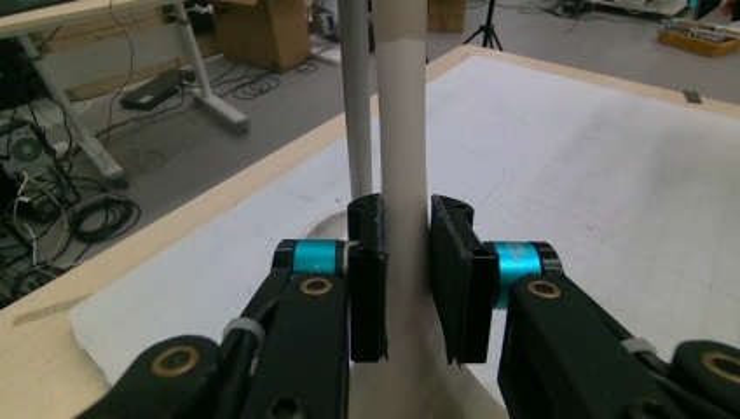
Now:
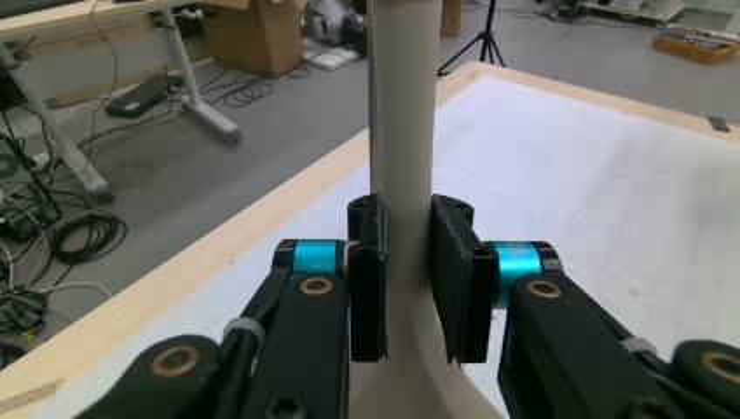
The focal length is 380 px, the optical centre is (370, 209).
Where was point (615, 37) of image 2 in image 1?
[619, 32]
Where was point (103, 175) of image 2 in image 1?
[119, 162]
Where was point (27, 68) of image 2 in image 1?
[49, 60]
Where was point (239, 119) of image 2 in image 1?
[248, 111]
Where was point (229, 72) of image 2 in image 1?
[238, 67]
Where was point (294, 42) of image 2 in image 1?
[301, 38]
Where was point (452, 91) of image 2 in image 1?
[443, 69]
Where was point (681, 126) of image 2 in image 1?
[656, 98]
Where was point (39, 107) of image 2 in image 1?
[60, 98]
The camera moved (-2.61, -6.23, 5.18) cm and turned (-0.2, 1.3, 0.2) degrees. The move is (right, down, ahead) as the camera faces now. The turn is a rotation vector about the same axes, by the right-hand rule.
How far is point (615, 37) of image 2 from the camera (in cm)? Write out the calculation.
In image 1: (619, 32)
Lens distortion: small
With the camera's turn undone = (619, 32) rotated by (0.2, -1.3, -0.2) degrees = (607, 32)
Parallax in x = 607 − 615 = -8 px, too small to triangulate
Estimated depth ≈ 277.9 cm
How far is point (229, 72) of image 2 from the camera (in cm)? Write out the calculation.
In image 1: (238, 67)
Lens distortion: small
With the camera's turn undone = (238, 67) rotated by (0.2, -1.3, -0.2) degrees = (228, 65)
Parallax in y = 65 − 72 = -7 px, too small to triangulate
Estimated depth ≈ 232.7 cm
